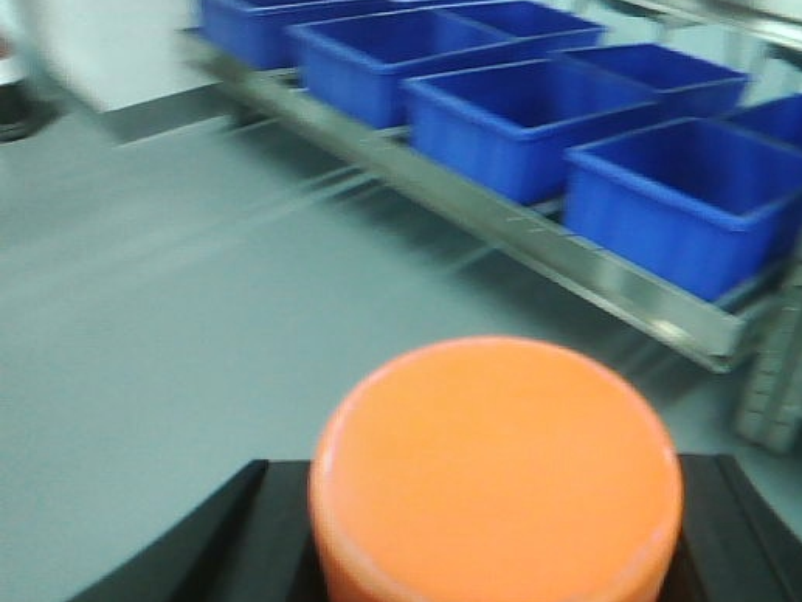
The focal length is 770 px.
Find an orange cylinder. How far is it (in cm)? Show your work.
Pixel: (497, 477)
Edges: (309, 515), (683, 515)
Span in pixels = 683 − 309 = 374 px
Real span ≈ 4.9 cm
Distance from the camera = focal length × real span ÷ span in pixels = 770 × 4.9 ÷ 374 = 10.1 cm
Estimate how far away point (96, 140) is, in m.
2.362
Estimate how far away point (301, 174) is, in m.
2.241
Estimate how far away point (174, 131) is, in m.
2.419
